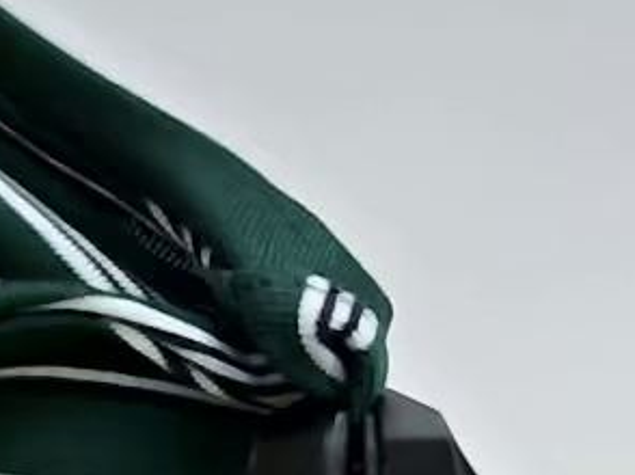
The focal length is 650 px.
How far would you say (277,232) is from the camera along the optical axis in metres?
0.09

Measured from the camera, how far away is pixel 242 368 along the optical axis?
9.1 cm

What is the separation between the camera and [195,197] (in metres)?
0.09

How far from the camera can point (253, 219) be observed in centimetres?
9.1

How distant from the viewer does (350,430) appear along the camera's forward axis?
0.250 ft

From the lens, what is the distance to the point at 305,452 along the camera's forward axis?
0.07m

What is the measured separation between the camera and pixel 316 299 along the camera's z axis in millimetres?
81

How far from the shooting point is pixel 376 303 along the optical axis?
8.6 centimetres
